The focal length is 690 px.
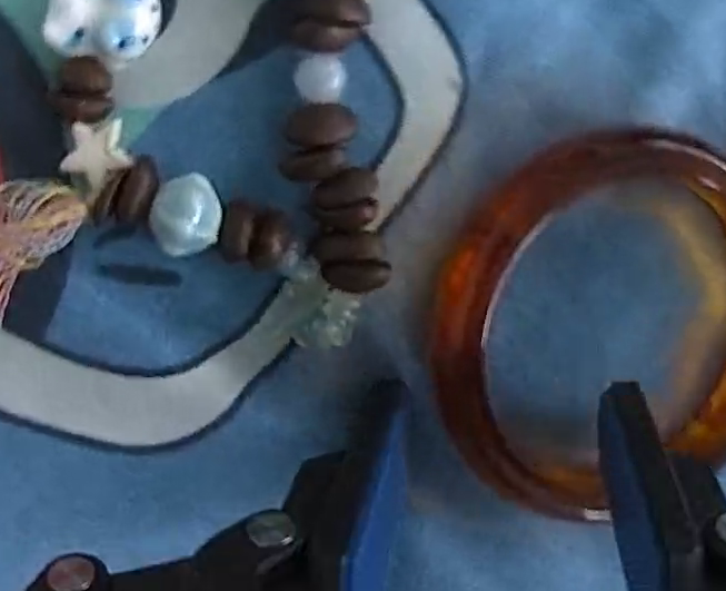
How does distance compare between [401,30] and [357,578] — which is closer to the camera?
[357,578]

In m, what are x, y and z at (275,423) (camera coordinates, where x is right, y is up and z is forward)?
(-0.014, -0.020, 0.108)

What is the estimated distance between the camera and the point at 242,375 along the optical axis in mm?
106

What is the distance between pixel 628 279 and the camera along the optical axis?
0.118m

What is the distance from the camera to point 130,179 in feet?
0.298

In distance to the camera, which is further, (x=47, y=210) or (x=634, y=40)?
(x=634, y=40)

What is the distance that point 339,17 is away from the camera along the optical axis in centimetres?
9.2

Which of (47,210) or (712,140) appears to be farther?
(712,140)

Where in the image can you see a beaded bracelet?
(228, 71)

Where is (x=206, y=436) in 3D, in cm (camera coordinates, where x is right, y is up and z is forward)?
(-2.5, -2.2, 10.5)

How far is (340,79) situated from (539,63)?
0.116ft

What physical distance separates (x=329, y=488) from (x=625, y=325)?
63 mm

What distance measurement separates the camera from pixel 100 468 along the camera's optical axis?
10.1 centimetres

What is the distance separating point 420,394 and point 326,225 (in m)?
0.032

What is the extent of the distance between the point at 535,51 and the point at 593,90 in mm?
13

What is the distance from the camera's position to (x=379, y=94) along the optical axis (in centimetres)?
10.2

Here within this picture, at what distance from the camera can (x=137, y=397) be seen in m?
0.102

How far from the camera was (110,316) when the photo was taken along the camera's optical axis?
99 millimetres

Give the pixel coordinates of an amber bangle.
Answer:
[723,249]
